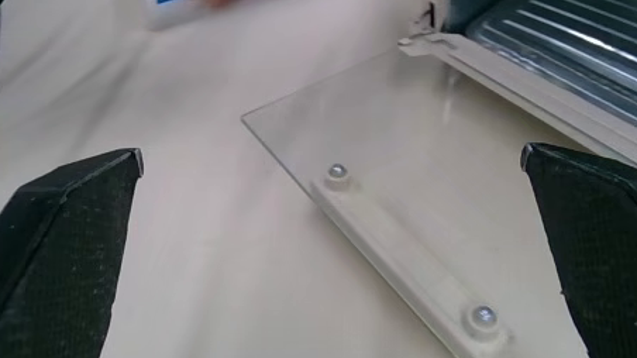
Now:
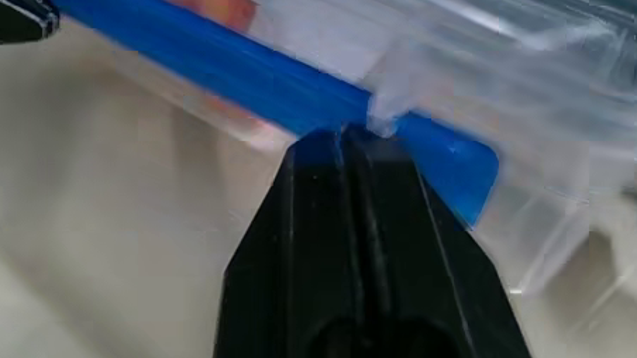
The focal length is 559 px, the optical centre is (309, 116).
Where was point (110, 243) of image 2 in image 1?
[441, 193]
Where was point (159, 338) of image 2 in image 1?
[474, 249]
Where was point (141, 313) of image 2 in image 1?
[462, 234]
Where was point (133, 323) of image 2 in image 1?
[457, 238]
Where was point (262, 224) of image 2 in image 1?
on the gripper
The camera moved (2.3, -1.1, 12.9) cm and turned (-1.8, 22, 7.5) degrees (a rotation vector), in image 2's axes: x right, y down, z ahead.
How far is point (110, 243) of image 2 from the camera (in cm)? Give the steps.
In image 1: (441, 193)
Lens distortion: small
Corrected for the turn = (441, 193) rotated by (1.8, -22, -7.5) degrees = (231, 170)
Disparity in x = 231 − 110 = 121 px
Pixels from centre = 231 − 309 = -78 px
Depth = (focal length × move right − pixels from centre × move ahead) ÷ disparity = (559 × 2.3 − (-78) × 12.9) ÷ 121 = (1285.7 − (-1006.2)) ÷ 121 = 2291.9 ÷ 121 = 18.9 cm
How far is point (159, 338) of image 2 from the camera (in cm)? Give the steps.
In image 1: (474, 249)
Lens distortion: small
Corrected for the turn = (474, 249) rotated by (1.8, -22, -7.5) degrees = (269, 218)
Disparity in y = 218 − 338 = -120 px
Pixels from centre = 218 − 116 = 102 px
Depth = (focal length × move down − pixels from centre × move ahead) ÷ disparity = (559 × (-1.1) − 102 × 12.9) ÷ (-120) = (-614.9 − 1315.8) ÷ (-120) = -1930.7 ÷ (-120) = 16.1 cm
